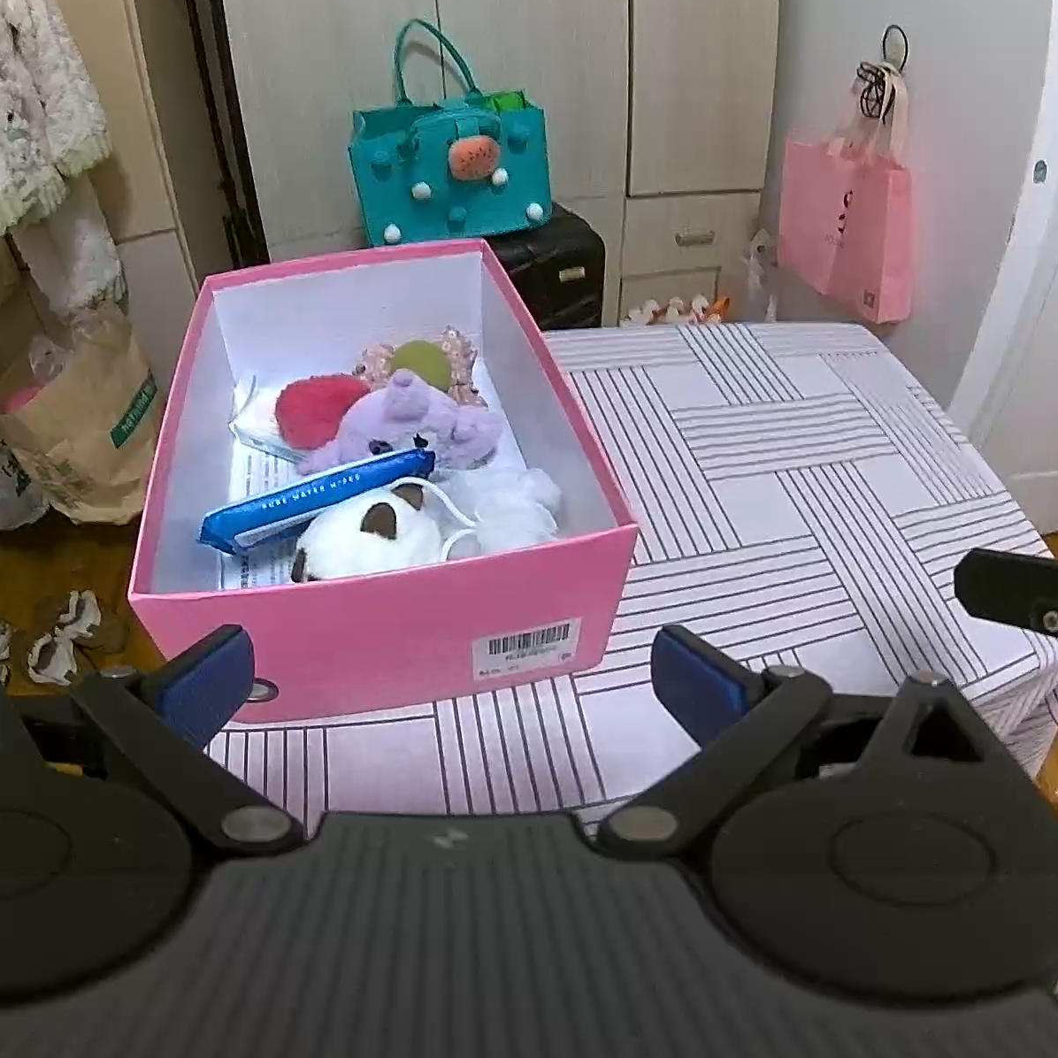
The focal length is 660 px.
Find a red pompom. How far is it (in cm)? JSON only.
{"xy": [314, 410], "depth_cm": 39.7}
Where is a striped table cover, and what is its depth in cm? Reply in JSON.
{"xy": [775, 463], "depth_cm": 42.7}
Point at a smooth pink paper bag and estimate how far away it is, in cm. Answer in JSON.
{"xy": [847, 226], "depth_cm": 91.1}
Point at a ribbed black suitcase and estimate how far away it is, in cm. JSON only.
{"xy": [549, 269], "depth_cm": 101.8}
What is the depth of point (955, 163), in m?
0.68
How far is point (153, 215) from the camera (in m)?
1.11
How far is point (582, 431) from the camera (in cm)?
30.2
